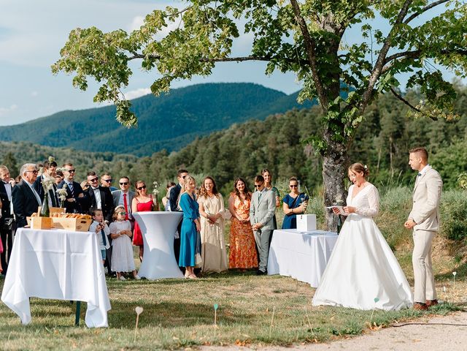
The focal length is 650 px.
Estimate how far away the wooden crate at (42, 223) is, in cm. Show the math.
Edges: (30, 222), (52, 223)
True span ≈ 24.3 cm
Span in pixels = √((52 − 30)² + (223 − 222)²) = 22 px
Distance from the camera = focal length × true span / span in pixels = 650 × 24.3 / 22 = 718.0 cm
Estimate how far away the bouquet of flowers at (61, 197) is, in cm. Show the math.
Edges: (59, 188), (63, 207)
True span ≈ 24.0 cm
Span in pixels = √((63 − 59)² + (207 − 188)²) = 19 px
Distance from the camera = focal length × true span / span in pixels = 650 × 24.0 / 19 = 821.1 cm
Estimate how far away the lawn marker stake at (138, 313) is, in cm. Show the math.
Edges: (136, 306), (135, 341)
True span ≈ 31.0 cm
Span in pixels = √((136 − 135)² + (341 − 306)²) = 35 px
Distance from the camera = focal length × true span / span in pixels = 650 × 31.0 / 35 = 575.7 cm
